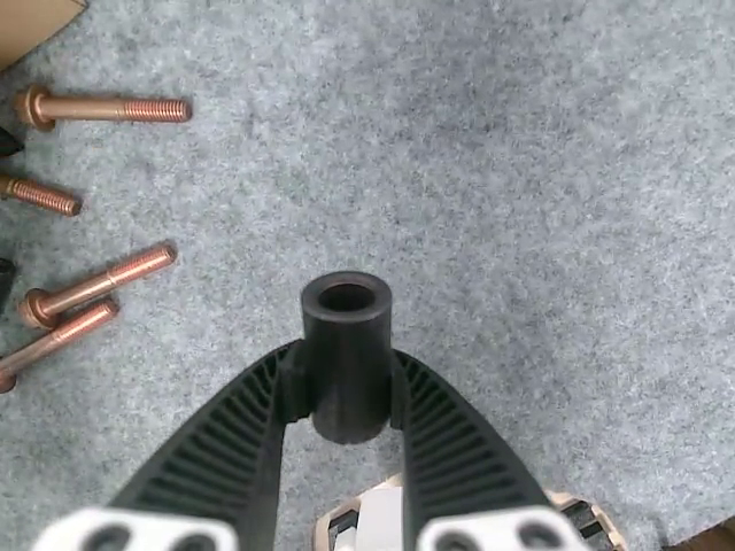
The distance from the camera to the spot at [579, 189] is 23.3 centimetres.
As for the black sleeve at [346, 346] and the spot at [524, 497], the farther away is the black sleeve at [346, 346].
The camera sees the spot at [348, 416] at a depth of 12.0 centimetres.
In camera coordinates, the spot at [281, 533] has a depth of 25.9 centimetres.
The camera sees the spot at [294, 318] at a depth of 24.7 centimetres.
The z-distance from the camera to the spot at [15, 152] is 24.1 centimetres.
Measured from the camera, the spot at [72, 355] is 25.6 centimetres away.
